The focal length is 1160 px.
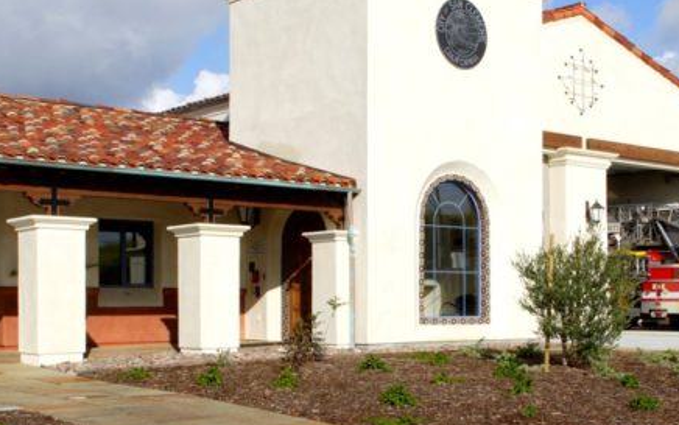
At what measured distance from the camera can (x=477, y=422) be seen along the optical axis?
11.6m

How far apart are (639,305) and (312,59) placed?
38.0 feet

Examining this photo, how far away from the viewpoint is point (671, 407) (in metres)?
12.4

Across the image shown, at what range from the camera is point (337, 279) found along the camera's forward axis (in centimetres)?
2090

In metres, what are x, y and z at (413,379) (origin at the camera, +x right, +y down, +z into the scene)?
(0.97, 2.11, 15.01)

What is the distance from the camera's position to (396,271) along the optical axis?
68.9ft

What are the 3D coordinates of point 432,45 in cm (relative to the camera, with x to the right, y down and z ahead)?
(173, -312, 2144)

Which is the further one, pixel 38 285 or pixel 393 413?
pixel 38 285

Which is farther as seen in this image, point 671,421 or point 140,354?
point 140,354

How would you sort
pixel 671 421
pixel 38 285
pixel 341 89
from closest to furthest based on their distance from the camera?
pixel 671 421
pixel 38 285
pixel 341 89

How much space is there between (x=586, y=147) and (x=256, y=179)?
30.3 ft

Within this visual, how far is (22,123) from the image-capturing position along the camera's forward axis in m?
20.5

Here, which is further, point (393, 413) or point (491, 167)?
point (491, 167)

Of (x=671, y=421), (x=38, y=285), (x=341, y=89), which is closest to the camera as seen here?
(x=671, y=421)

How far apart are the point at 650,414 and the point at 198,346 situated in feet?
30.5

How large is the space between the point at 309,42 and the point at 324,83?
949 millimetres

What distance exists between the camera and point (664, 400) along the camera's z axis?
13.0 m

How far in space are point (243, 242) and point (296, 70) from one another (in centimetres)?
400

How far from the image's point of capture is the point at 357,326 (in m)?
20.8

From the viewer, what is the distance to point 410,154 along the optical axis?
69.6ft

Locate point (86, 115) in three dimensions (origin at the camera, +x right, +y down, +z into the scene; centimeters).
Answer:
(-473, -186, 2252)

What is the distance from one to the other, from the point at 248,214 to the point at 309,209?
2832 mm

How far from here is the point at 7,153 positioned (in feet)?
58.0
